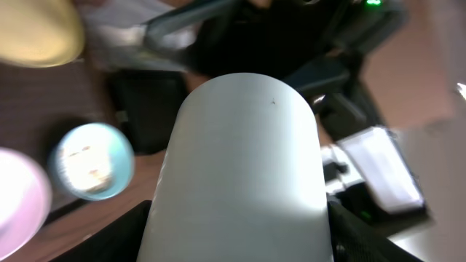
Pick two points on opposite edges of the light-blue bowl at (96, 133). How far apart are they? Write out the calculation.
Physical span ≈ 12.4 cm
Edge pixels: (66, 134), (121, 190)
Span in the image = √((121 - 66)² + (190 - 134)²) = 78 px
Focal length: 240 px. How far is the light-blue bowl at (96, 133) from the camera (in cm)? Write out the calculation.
Distance = focal length · physical span / span in the image = 240 · 12.4 / 78 = 38.2 cm
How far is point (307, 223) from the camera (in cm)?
7.0
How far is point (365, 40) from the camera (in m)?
0.20
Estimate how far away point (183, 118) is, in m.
0.10
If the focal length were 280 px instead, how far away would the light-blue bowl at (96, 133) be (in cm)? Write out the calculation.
Distance = focal length · physical span / span in the image = 280 · 12.4 / 78 = 44.5 cm
